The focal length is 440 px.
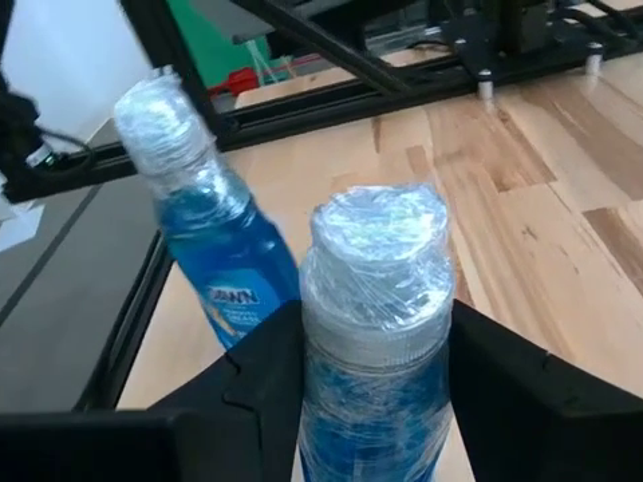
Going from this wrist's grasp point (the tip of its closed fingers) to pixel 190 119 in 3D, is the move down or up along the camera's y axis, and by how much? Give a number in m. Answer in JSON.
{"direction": "up", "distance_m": 0.067}

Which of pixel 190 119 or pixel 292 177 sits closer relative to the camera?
pixel 190 119

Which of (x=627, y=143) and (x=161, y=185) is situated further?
(x=627, y=143)

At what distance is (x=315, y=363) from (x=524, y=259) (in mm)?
227

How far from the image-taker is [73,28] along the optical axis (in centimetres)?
274.7

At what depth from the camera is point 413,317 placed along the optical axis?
0.079 metres

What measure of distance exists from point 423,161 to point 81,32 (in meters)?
3.160

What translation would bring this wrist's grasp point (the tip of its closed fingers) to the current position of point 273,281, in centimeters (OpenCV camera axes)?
(-3.7, 0.1, 10.0)

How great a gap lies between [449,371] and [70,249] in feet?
7.910

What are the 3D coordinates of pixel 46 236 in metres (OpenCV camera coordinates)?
(-1.461, -0.025, 2.342)

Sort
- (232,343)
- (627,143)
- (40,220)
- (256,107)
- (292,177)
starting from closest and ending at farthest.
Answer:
(232,343)
(627,143)
(292,177)
(256,107)
(40,220)

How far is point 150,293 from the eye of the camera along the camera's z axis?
353mm

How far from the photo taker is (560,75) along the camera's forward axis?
43.9 cm

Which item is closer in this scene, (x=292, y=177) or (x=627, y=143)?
(x=627, y=143)

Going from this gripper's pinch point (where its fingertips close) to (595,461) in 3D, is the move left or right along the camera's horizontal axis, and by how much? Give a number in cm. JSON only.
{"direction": "right", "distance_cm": 1.7}

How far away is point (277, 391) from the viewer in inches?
2.82

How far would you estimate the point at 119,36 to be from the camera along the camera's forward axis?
3049mm

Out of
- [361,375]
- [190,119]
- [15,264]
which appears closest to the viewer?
[361,375]

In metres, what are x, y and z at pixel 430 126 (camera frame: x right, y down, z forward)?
(0.111, -0.115, 0.434)

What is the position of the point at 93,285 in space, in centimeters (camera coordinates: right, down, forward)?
(-95.6, 18.8, 184.5)

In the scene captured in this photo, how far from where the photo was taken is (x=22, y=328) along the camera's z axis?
177.0cm

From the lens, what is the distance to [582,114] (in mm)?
377

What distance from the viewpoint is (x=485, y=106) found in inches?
17.07

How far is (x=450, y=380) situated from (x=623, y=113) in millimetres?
382

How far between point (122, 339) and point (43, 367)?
5.072 ft

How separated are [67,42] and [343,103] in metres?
2.951

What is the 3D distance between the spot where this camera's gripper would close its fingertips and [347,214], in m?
0.033
